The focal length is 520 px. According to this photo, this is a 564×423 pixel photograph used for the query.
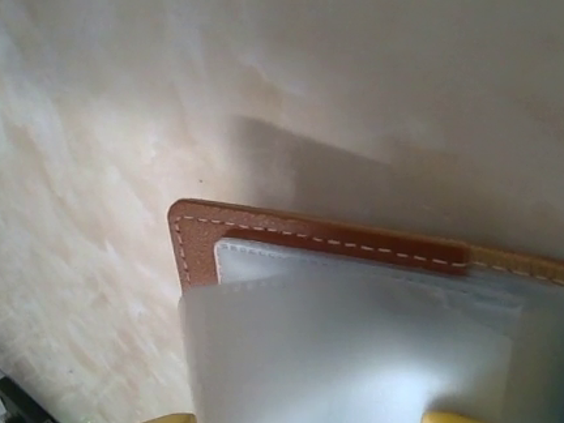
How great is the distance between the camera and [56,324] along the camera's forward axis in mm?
257

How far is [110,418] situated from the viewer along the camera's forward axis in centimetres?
26.5

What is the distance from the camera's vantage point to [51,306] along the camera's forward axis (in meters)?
0.250

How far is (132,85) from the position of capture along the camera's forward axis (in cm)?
13.1

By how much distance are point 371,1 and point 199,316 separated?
6.9 centimetres

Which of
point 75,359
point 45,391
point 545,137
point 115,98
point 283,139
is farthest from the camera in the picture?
point 45,391

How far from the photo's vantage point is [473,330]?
76 millimetres

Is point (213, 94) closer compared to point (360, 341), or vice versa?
point (360, 341)

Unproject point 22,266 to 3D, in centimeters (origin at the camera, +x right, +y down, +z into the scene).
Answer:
(-12.7, 2.7, 25.5)

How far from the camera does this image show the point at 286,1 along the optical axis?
9.0 cm

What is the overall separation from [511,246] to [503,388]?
2.2 cm

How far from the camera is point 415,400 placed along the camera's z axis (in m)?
0.086

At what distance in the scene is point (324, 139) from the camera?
0.096m

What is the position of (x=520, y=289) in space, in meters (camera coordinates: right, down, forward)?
(0.034, 0.011, 0.071)

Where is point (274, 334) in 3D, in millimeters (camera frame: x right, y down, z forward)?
(-1, 24, 98)

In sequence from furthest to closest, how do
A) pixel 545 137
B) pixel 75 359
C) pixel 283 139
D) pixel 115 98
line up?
pixel 75 359 → pixel 115 98 → pixel 283 139 → pixel 545 137

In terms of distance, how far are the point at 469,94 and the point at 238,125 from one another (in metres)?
0.051

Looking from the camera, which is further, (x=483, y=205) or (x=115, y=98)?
(x=115, y=98)

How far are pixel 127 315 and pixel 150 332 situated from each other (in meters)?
0.014

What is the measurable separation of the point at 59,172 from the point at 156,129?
6.8cm

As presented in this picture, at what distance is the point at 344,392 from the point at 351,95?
0.054 metres

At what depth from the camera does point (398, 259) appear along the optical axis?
8.1cm
